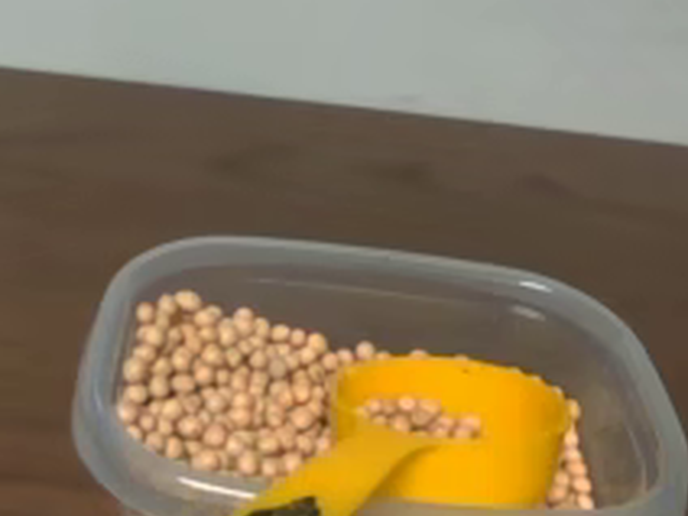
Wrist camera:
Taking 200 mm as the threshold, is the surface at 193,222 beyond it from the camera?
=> yes
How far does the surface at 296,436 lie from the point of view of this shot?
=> Maybe 29.2 cm.
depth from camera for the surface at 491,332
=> Depth: 34.1 cm.
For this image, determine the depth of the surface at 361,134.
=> 59.5 cm.
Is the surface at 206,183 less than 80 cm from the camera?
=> yes
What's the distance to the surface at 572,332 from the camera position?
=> About 33.3 cm from the camera.
